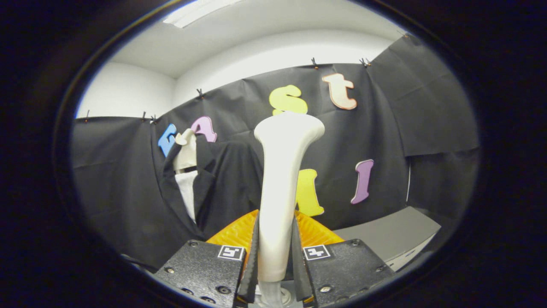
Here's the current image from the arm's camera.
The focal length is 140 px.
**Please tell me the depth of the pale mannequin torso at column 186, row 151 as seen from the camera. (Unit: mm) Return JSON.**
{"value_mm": 369}

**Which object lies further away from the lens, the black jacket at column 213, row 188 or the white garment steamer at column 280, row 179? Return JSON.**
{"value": "black jacket"}

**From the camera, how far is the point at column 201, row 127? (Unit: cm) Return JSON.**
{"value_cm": 83}

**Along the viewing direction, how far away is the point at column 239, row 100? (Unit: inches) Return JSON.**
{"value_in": 31}

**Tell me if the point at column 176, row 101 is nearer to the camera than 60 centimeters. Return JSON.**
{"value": false}

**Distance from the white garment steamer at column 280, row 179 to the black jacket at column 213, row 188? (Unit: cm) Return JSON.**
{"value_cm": 26}

